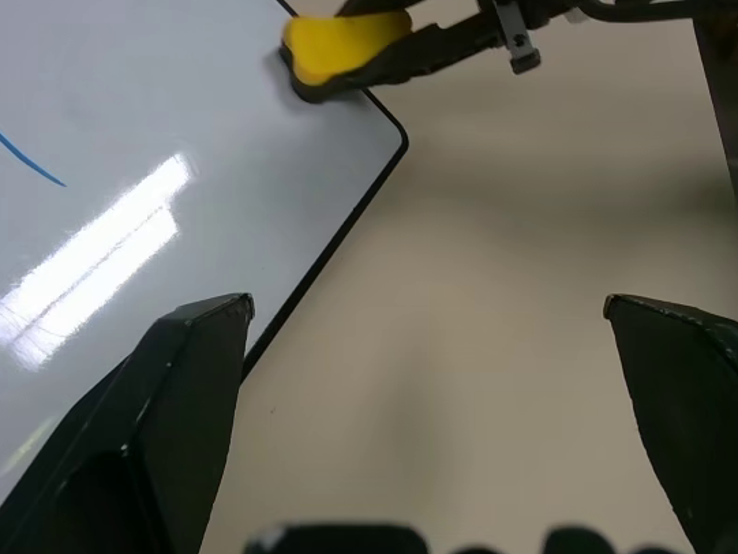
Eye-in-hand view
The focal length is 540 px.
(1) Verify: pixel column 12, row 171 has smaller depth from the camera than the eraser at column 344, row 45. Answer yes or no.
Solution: Yes.
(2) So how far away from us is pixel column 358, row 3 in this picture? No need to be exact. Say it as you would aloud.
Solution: Twenty-six centimetres.
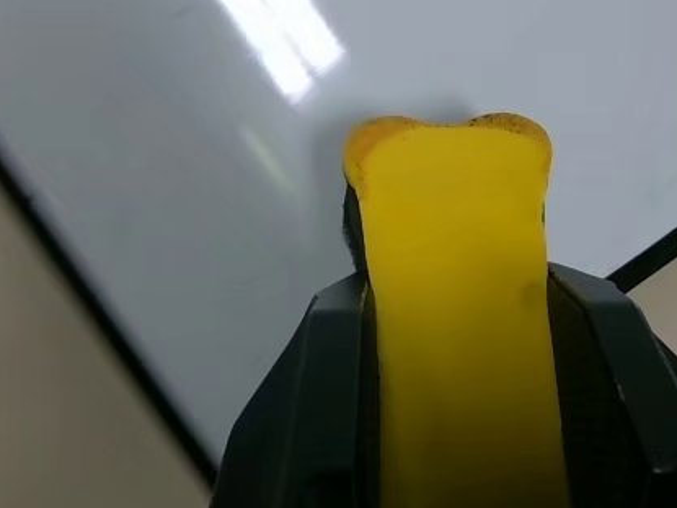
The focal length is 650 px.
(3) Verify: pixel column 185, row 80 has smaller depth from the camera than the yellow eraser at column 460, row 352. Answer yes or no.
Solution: No.
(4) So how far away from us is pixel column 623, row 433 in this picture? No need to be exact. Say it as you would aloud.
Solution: Seven centimetres.
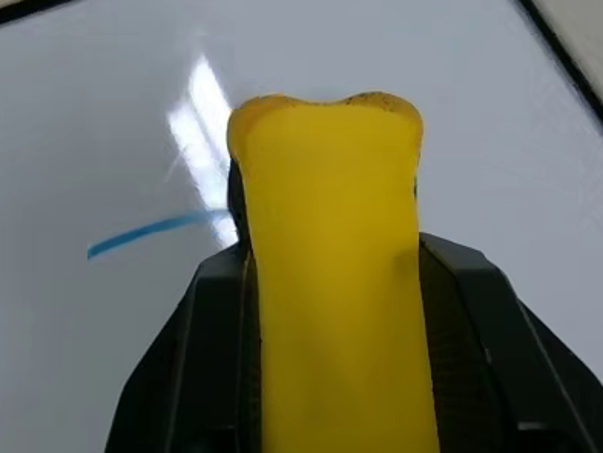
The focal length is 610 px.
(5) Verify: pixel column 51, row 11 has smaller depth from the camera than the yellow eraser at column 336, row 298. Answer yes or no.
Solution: No.
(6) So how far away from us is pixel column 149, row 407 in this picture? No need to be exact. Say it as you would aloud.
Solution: Seven centimetres.
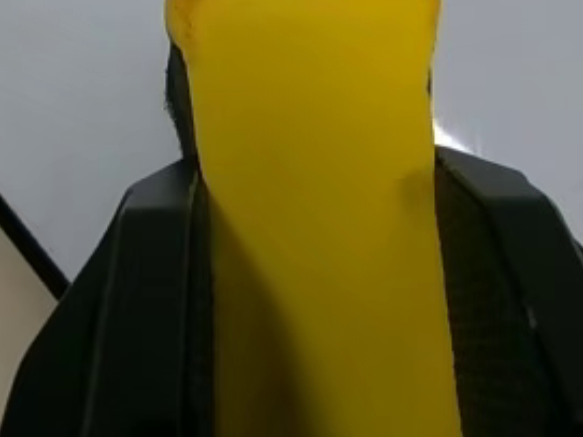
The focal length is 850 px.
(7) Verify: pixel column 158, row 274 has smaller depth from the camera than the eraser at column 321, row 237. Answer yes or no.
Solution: Yes.
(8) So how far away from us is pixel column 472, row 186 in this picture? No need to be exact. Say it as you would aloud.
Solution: Nine centimetres.
